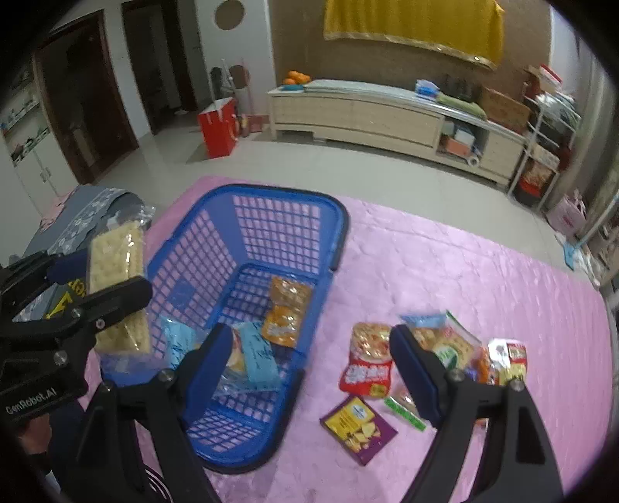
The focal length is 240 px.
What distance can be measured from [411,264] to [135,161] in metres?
2.528

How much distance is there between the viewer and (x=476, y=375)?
21.3 centimetres

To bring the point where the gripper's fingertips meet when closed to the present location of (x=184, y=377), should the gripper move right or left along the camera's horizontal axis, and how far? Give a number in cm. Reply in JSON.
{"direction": "left", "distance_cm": 4.6}

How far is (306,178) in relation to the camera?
122.4cm

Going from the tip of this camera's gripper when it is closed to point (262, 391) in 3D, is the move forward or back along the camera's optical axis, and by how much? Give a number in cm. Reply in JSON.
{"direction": "forward", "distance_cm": 10.9}

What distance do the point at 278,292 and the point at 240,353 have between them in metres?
0.086

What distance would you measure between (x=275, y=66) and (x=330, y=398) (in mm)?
2044

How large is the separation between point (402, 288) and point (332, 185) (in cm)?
96.5

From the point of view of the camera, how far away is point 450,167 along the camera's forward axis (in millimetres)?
1270

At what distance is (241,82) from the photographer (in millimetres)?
1453

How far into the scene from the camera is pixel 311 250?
0.297 metres

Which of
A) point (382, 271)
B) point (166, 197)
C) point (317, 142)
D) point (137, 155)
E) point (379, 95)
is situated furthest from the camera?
point (137, 155)

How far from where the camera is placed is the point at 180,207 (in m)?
0.453

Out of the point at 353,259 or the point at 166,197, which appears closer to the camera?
the point at 353,259

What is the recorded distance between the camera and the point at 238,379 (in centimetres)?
22.0

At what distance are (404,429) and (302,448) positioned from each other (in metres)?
0.116

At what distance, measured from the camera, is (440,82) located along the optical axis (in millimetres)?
1054

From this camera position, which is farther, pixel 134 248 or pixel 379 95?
pixel 379 95

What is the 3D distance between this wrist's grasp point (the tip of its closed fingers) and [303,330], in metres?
0.032

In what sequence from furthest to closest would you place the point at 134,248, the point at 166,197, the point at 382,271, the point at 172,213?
the point at 166,197, the point at 172,213, the point at 382,271, the point at 134,248

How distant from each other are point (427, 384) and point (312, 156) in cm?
145.9

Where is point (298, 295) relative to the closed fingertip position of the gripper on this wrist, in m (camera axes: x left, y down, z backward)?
(0.016, 0.003, -0.152)

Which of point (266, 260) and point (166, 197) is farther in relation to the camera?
point (166, 197)

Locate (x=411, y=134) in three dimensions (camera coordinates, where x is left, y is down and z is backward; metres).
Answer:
(-0.610, -0.778, -1.188)

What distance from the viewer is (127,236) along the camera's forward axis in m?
0.109

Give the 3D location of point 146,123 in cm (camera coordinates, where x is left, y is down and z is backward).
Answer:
(193.1, -164.4, -192.5)

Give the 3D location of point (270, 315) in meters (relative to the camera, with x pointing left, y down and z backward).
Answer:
(0.046, 0.060, -0.263)
